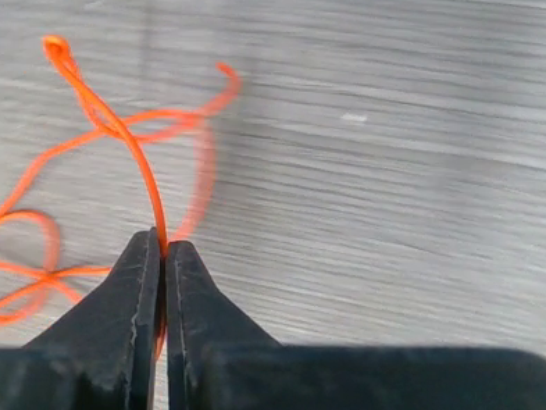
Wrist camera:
Q1. Which is the closer of the two, the spot at pixel (134, 348) or the spot at pixel (338, 86)?
A1. The spot at pixel (134, 348)

Q2. Is the camera more than 30 centimeters away from the spot at pixel (491, 337)? Yes or no?
A2. No

Q3. need distance the spot at pixel (338, 86) to the spot at pixel (14, 236)
I need it in cm.
A3. 12.6 centimeters

Q4. how far away is the spot at pixel (359, 198) from the camera in this shot
I need it in cm.
A4. 19.9 centimeters

Q5. What depth would a depth sensor at the camera report for the spot at pixel (224, 236), in cm?
A5. 20.5 centimeters

